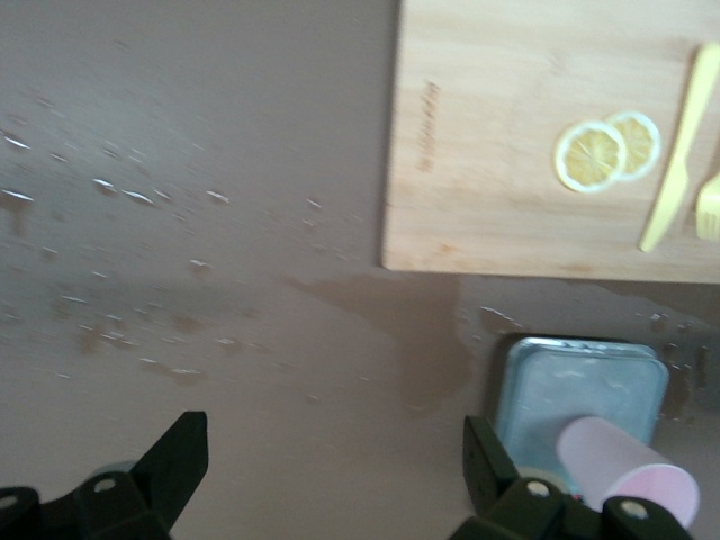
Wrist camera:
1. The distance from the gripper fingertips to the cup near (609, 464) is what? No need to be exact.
It's 0.28 metres.
